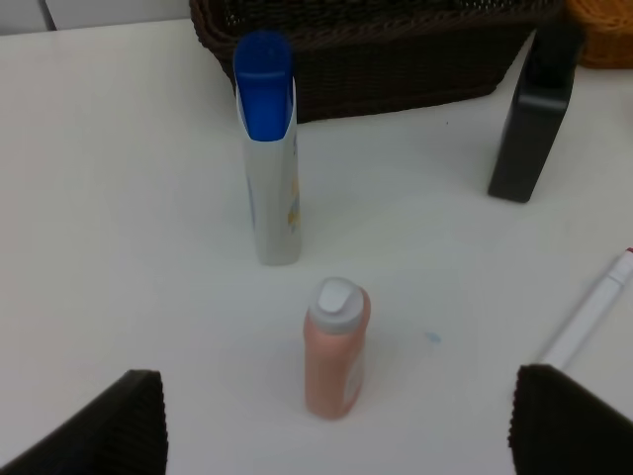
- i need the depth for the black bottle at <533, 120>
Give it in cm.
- It's roughly 41.6 cm from the lens.
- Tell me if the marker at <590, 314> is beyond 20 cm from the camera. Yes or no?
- yes
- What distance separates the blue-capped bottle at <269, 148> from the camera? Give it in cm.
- 34.6 cm, roughly.
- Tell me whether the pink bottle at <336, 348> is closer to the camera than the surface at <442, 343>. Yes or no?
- yes
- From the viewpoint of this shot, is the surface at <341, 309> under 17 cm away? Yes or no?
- no
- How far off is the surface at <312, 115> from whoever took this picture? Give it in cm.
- About 52.8 cm from the camera.
